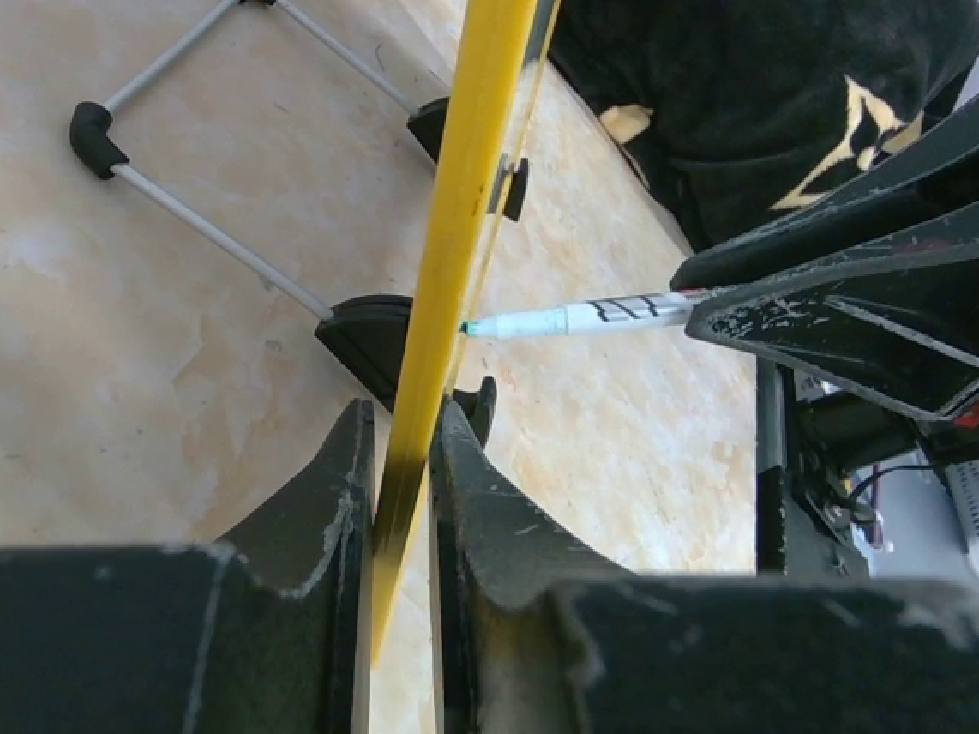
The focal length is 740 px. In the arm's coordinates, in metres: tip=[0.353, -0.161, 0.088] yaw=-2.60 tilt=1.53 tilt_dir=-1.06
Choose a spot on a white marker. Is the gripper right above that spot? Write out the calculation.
White marker: pixel (648, 309)
Spot straight below the gripper: (212, 538)
Gap right in the picture: about 0.080 m
Gap up in the picture: about 0.058 m
Picture right, in the arm's axes = (cos(yaw), sin(yaw)) = (cos(-2.60), sin(-2.60)) = (-0.857, -0.516)
Picture up, in the arm's axes = (-sin(yaw), cos(yaw)) = (0.516, -0.857)
Move = gap right * picture right + gap up * picture up = 0.080 * (-0.857, -0.516) + 0.058 * (0.516, -0.857) = (-0.039, -0.091) m
Target = tip + move = (0.353, -0.161) + (-0.039, -0.091) = (0.314, -0.252) m
Length of the move = sqrt((-0.039)^2 + (-0.091)^2) = 0.099 m
Lined up (within 0.02 m)? 0.099 >= 0.02, so no
